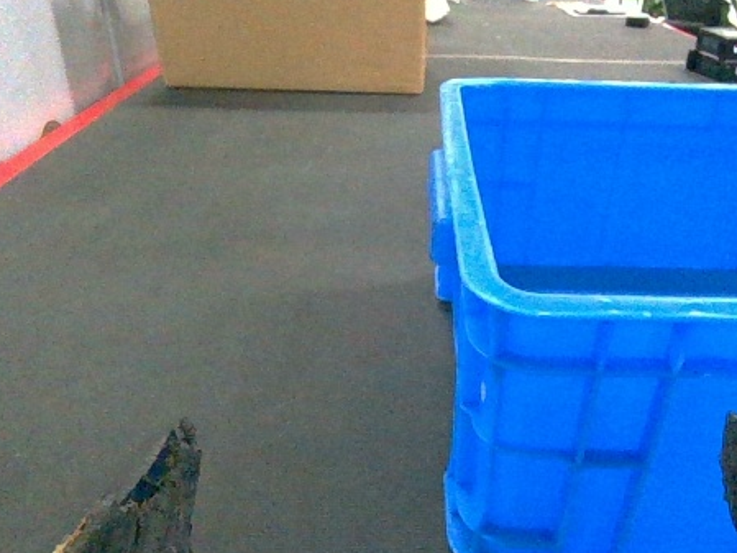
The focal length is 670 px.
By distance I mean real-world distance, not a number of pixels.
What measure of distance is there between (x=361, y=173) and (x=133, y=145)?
33.3 cm

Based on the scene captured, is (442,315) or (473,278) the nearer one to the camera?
(473,278)

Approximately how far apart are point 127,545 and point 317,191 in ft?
2.350

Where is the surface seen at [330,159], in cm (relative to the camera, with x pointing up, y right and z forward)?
(15.3, -4.7, 88.0)

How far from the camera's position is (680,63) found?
1459 mm

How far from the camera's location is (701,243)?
549 mm

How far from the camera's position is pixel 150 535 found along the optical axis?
0.275 ft

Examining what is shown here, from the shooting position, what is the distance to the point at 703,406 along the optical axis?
252 mm

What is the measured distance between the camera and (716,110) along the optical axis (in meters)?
0.497

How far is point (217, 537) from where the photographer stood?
0.350 metres

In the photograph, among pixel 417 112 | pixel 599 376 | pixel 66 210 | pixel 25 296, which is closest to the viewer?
pixel 599 376

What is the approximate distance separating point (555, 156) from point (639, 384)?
1.020ft

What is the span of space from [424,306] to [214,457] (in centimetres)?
22.0

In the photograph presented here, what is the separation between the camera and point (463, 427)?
0.985ft

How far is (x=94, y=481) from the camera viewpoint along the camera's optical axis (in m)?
0.389

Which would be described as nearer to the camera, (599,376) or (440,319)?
(599,376)

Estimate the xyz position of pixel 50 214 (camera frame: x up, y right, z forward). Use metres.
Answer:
(0.067, -0.339, 0.734)

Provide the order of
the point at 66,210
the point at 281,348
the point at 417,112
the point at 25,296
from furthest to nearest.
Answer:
1. the point at 417,112
2. the point at 66,210
3. the point at 25,296
4. the point at 281,348

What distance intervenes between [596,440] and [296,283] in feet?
1.192

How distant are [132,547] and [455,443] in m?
0.252

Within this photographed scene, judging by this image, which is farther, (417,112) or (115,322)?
(417,112)

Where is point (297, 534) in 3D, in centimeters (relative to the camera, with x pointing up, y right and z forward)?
(-13.7, -3.7, 35.0)

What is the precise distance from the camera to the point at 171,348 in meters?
0.501
